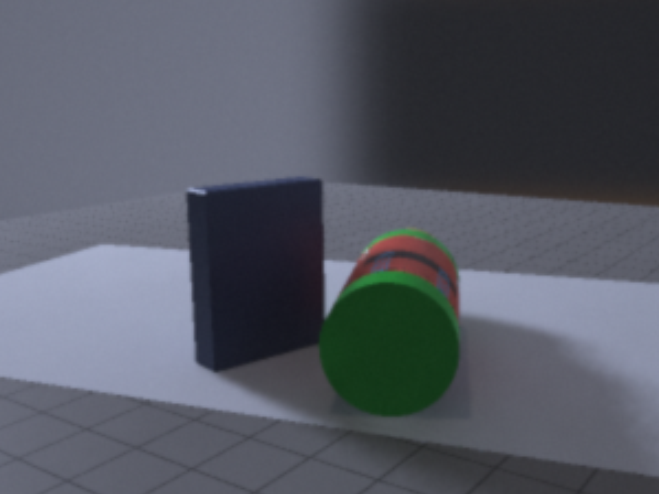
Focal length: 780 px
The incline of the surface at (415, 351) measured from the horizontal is 90 deg.
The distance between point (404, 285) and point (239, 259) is 74 millimetres.
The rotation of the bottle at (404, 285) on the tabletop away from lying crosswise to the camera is 81 deg.
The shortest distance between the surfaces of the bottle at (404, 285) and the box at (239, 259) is 10 millimetres.
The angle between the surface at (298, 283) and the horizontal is 90 deg.
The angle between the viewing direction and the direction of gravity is 78 deg.
